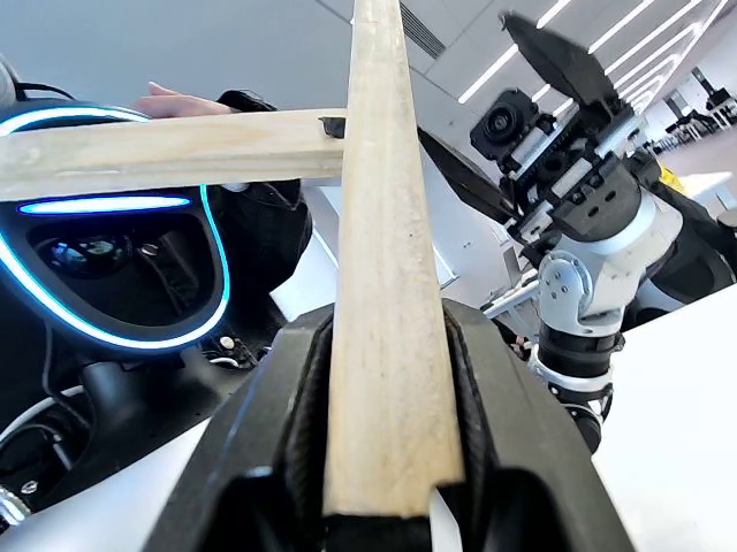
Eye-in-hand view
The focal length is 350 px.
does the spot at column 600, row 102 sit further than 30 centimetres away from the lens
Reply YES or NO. NO
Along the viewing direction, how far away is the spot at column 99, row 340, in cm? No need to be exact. 17 centimetres
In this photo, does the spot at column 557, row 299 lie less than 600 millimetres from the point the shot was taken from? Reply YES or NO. YES
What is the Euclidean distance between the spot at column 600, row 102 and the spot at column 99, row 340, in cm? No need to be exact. 27 centimetres
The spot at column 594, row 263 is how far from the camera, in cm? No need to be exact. 25 centimetres
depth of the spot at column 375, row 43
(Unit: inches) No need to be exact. 5 inches
